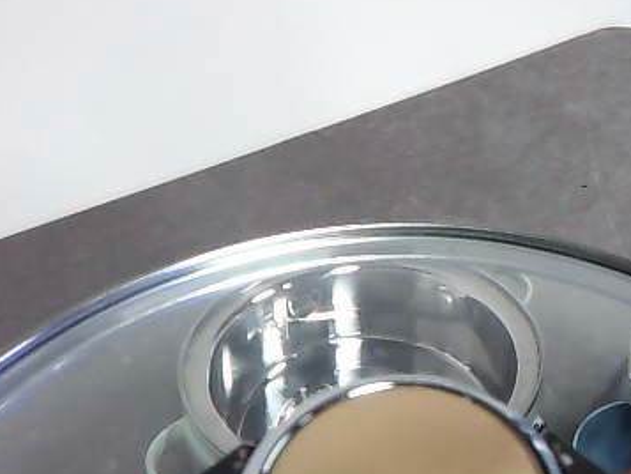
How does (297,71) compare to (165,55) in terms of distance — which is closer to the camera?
(165,55)

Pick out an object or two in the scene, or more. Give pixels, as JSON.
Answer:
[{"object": "clear lid", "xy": [91, 425]}]

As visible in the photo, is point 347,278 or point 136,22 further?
point 136,22

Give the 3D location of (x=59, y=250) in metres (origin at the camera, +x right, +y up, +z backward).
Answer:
(-0.257, -0.015, -0.848)

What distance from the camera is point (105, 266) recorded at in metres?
0.822

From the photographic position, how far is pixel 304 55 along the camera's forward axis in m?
0.957

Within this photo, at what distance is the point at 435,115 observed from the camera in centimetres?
102.2

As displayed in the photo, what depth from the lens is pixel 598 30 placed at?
119.8cm

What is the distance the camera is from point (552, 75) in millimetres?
1088

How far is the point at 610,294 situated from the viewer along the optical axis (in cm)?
21.1

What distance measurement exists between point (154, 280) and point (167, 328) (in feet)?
0.041

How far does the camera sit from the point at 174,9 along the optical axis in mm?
852

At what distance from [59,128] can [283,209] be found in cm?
23.6

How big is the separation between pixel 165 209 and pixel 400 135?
296 mm

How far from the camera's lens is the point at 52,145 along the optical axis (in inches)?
33.76

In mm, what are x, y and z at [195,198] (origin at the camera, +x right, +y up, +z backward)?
(-130, 41, -906)

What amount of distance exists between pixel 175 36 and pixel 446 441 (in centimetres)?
81.5
